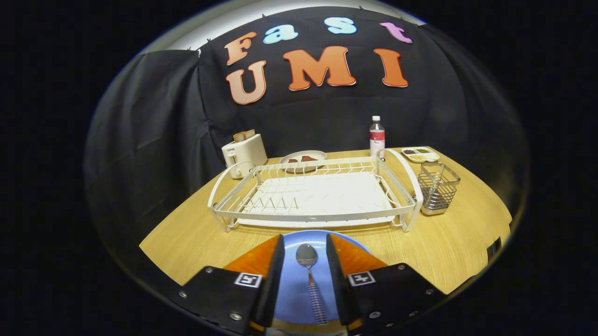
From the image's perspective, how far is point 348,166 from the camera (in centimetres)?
52.6

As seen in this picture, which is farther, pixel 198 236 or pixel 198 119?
pixel 198 119

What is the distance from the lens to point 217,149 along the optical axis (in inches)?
34.80

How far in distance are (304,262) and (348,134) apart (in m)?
0.71

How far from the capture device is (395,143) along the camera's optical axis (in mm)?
703

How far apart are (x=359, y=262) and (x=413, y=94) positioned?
89.4 cm

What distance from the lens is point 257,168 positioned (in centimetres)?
46.3

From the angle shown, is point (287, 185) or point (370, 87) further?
point (370, 87)

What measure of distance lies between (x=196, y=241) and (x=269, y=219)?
21.6cm

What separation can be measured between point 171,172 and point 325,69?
3.444ft

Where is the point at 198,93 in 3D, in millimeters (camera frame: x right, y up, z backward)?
(-675, 600, -669)

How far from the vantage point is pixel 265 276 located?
0.240 ft

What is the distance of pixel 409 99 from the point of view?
21.90 inches

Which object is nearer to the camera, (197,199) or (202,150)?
(197,199)

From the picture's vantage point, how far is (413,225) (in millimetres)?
228

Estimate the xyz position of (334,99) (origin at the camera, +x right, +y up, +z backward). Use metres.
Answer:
(0.156, 0.424, -0.662)

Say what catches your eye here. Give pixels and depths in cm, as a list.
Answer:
- wooden table (196, 233): 29.2 cm

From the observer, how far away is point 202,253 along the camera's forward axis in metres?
0.23
